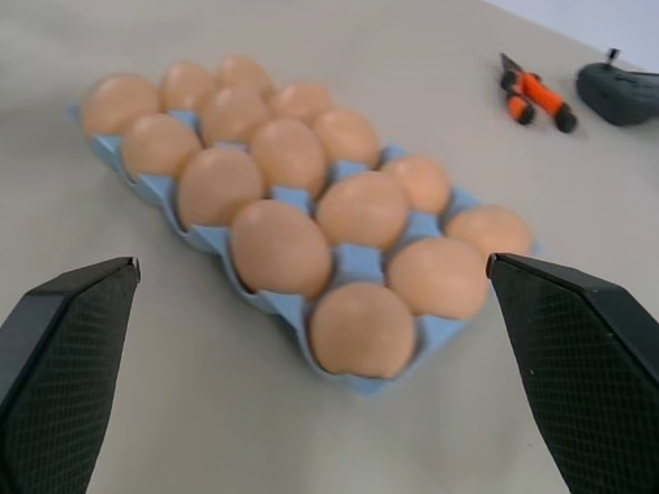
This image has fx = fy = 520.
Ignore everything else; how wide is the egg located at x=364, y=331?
Approx. 4.3cm.
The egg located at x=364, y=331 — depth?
Approx. 20.2cm.
